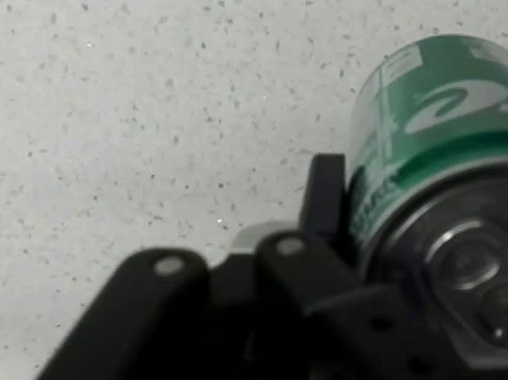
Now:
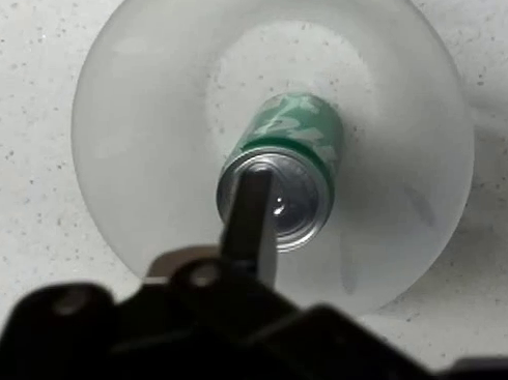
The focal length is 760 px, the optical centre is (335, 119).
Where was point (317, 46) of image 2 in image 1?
out of view
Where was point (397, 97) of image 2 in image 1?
out of view
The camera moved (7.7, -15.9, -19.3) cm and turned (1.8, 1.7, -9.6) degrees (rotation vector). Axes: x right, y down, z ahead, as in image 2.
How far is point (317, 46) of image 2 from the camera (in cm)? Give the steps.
Match in image 1: out of view, so can't triangulate
Depth ≈ 44.5 cm
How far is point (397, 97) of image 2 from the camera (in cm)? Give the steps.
Match in image 1: out of view, so can't triangulate
Depth ≈ 44.1 cm
